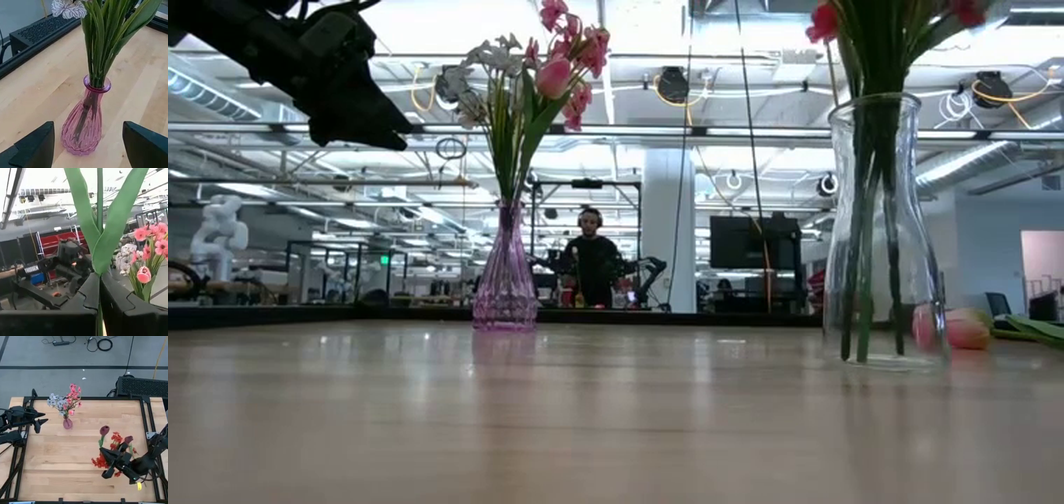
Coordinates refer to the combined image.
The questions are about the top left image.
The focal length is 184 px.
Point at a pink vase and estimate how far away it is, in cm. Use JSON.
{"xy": [85, 124], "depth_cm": 27.9}
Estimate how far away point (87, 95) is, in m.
0.247
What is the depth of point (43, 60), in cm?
48.4
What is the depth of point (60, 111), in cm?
38.2
